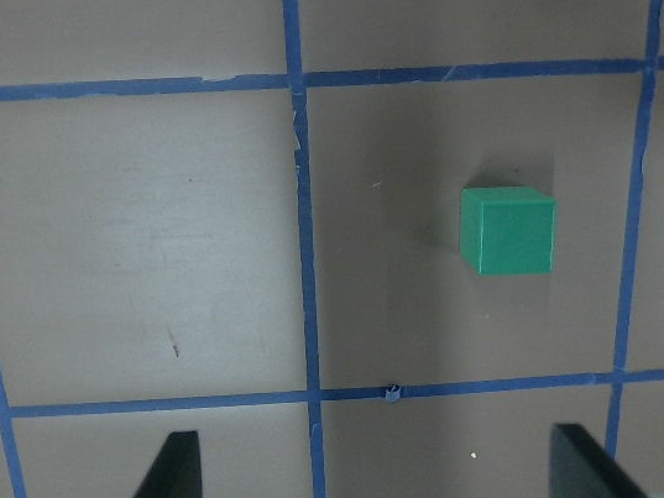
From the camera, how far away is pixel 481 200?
379mm

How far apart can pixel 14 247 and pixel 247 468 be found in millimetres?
249

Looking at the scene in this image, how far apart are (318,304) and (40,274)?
0.205 m

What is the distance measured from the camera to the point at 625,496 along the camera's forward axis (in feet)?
0.370

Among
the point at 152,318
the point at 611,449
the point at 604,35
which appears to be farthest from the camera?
the point at 611,449

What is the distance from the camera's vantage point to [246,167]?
0.400 meters

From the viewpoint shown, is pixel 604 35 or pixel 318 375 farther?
pixel 318 375

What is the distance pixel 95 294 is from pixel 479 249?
27.8 cm

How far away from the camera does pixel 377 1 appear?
37.2 centimetres

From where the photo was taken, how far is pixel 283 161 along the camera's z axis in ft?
1.313

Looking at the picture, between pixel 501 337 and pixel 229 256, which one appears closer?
pixel 229 256

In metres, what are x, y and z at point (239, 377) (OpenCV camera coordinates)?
(-0.072, 0.100, 0.448)

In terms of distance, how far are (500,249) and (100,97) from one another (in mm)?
287

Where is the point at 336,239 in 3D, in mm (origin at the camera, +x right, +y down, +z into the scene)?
(4, -7, 418)

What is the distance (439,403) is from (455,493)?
8.8 cm

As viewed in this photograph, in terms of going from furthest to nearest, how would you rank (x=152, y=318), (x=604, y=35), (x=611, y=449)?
(x=611, y=449) → (x=152, y=318) → (x=604, y=35)

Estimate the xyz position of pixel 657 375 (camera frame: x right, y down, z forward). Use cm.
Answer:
(26.0, 10.1, 46.1)

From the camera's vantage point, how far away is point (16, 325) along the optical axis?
42.8 cm

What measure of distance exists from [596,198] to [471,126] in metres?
0.108

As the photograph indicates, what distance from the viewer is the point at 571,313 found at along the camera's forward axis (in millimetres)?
443

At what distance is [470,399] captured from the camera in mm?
461

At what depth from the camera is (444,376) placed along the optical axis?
45.4cm

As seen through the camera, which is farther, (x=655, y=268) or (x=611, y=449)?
(x=611, y=449)
